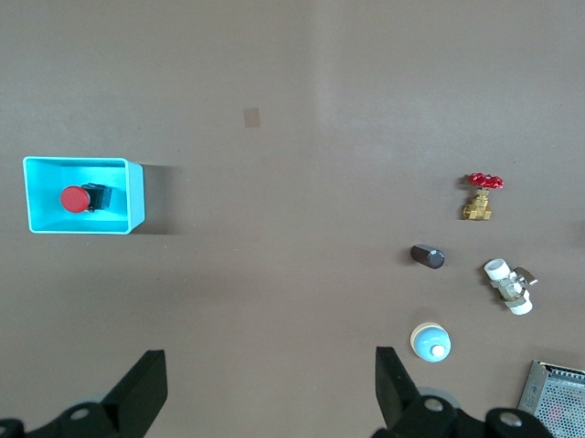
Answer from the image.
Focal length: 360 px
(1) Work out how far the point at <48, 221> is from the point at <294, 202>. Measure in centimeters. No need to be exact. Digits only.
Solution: 37
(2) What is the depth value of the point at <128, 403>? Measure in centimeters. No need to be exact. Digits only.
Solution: 12
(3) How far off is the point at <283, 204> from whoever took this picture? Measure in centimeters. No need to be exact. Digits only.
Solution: 57
